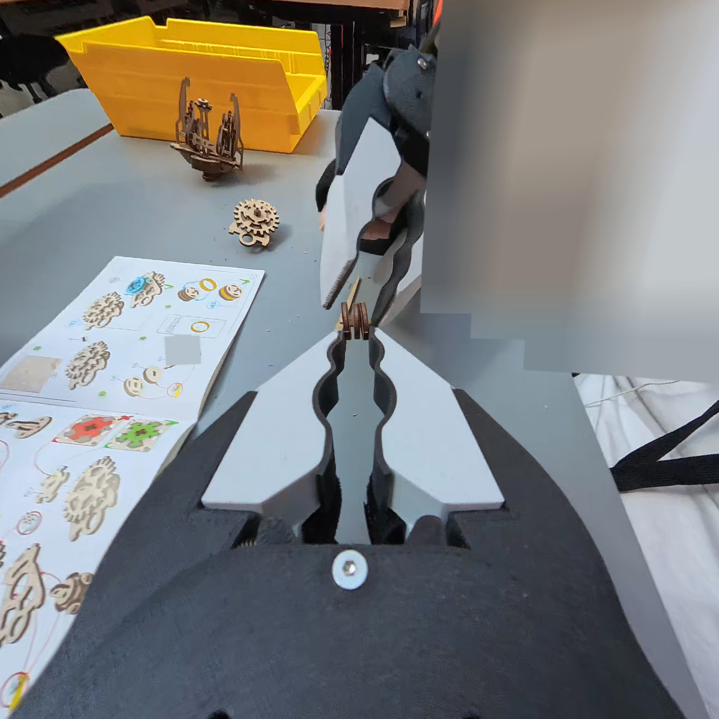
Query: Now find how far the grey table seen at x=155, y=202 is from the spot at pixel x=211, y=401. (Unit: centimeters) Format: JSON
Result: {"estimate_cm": 28.9}
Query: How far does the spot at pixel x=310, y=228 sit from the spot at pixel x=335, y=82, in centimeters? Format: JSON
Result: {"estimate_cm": 253.3}
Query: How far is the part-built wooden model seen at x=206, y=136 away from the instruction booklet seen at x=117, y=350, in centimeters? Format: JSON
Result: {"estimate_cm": 28.9}
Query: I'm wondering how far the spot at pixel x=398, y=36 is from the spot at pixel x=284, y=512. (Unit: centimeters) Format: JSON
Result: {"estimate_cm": 325.4}
